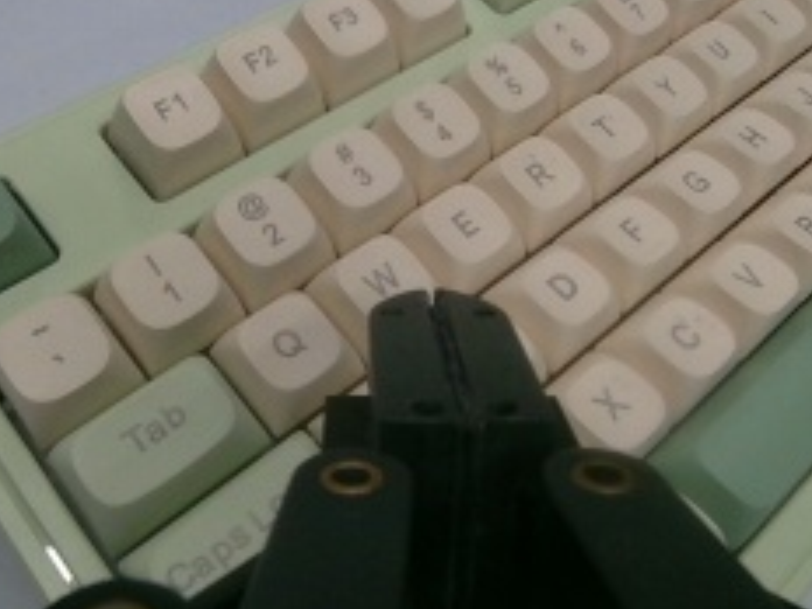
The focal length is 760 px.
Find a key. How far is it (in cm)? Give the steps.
Position in the image: (57, 365)
Endpoints: (21, 315), (91, 415)
Span in pixels = √((91 - 21)² + (415 - 315)²) = 122 px
True span ≈ 1.8 cm
Depth = focal length · true span / span in pixels = 760 · 1.8 / 122 = 11.2 cm
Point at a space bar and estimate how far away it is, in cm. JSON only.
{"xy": [743, 449], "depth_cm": 11.6}
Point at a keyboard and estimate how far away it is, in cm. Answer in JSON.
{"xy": [680, 117], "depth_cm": 14.9}
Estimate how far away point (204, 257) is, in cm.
11.9
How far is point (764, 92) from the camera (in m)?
0.158
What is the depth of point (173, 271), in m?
0.117
